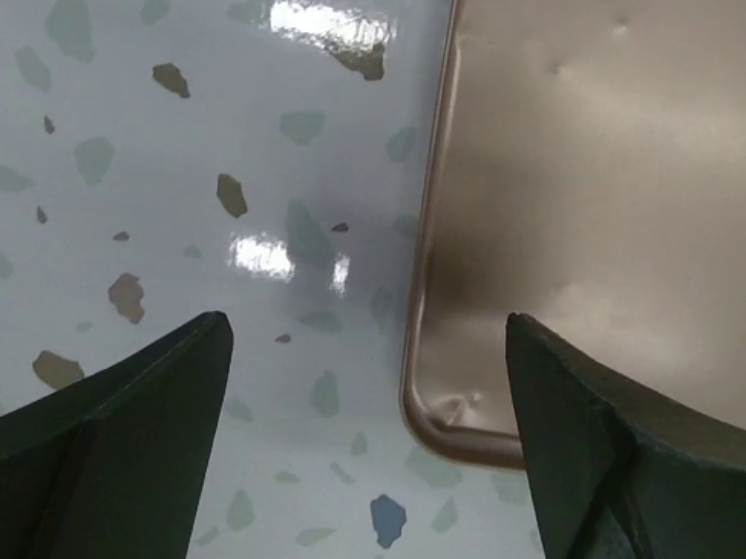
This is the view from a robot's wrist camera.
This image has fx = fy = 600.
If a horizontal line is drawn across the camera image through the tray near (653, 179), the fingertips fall below it.
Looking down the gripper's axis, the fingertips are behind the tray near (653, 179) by 0.044 meters.
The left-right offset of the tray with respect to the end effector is 0.082 meters right.
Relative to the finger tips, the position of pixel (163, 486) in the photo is lower.
